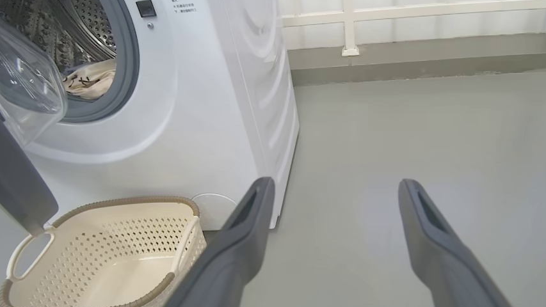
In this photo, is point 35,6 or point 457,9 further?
point 457,9

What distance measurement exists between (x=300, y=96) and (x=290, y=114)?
387 mm

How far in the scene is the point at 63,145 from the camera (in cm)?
63.5

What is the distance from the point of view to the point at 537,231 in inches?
21.11

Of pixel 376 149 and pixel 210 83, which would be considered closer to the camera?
pixel 210 83

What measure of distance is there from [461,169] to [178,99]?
2.131 ft

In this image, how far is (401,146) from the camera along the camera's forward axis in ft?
2.761

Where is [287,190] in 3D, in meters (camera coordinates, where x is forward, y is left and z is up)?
(0.789, -0.037, -0.092)

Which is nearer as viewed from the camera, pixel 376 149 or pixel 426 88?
pixel 376 149

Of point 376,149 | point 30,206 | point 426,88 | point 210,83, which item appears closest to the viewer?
point 30,206

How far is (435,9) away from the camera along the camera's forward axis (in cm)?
108.8

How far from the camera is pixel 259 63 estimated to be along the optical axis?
595 mm

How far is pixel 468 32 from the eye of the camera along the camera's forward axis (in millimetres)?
1212

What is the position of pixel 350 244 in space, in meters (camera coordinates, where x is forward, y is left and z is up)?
(0.619, -0.154, -0.180)

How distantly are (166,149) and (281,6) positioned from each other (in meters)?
0.861

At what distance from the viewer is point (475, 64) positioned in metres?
1.114

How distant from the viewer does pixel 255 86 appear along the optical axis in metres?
0.579

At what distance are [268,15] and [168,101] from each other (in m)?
0.287

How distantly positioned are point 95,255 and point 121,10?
483 mm

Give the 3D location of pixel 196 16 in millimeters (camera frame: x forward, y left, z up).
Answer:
(426, 100, 180)

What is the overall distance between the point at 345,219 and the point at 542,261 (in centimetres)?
36.8

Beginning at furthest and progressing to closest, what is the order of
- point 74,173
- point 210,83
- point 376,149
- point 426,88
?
point 426,88, point 376,149, point 74,173, point 210,83

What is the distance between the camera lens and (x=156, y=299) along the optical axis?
1.542 ft
